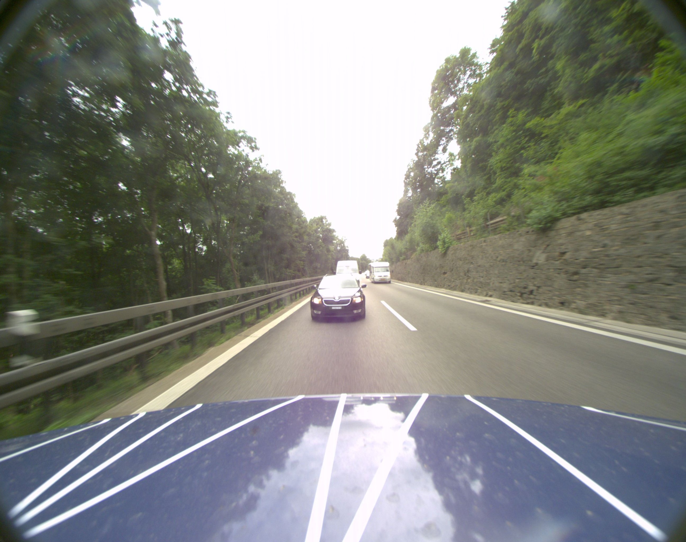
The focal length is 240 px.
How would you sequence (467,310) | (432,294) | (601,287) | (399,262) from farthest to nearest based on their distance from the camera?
(399,262) → (432,294) → (467,310) → (601,287)

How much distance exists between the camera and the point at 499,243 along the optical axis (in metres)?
11.5

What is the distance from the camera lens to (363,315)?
9056 mm

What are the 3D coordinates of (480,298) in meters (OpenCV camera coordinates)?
(6.81, 1.21, 12.05)

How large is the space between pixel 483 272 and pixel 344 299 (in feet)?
28.8

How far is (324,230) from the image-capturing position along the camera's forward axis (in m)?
52.2

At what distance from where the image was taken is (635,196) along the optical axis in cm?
633

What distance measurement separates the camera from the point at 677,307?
16.2 ft

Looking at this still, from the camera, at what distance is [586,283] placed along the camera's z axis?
691 cm

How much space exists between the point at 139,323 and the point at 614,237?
1109cm

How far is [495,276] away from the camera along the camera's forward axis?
11.2 m

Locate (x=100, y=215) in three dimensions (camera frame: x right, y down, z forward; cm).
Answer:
(-1044, -252, 1033)

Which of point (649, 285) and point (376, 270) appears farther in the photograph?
point (376, 270)

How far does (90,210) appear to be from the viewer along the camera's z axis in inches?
386

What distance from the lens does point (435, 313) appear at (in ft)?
29.1

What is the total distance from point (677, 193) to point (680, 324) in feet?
10.0

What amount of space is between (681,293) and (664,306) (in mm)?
361

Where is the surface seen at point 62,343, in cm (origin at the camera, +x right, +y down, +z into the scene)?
(-343, 85, 293)

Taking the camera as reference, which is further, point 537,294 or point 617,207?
point 537,294

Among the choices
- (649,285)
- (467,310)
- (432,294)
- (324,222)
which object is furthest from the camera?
(324,222)

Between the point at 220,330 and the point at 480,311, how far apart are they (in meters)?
8.74

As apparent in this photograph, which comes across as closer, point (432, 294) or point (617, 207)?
point (617, 207)

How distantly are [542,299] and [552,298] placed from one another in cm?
39
